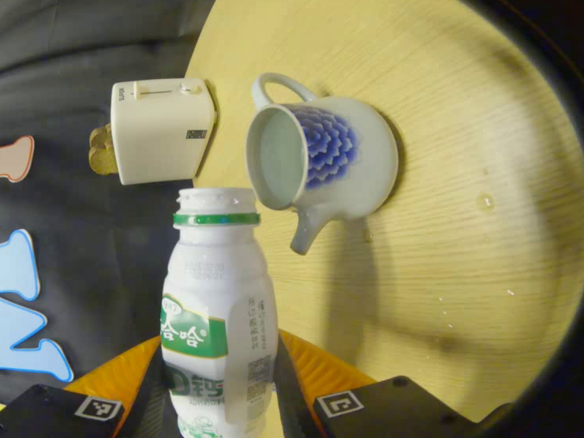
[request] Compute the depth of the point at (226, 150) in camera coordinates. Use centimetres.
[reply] about 35.9 cm
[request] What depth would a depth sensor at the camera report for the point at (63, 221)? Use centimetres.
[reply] about 34.6 cm
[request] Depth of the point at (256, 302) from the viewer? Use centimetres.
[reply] about 9.6 cm
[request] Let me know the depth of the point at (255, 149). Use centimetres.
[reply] about 14.5 cm
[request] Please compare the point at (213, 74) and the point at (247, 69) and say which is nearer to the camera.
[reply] the point at (247, 69)
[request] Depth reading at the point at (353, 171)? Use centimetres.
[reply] about 12.6 cm
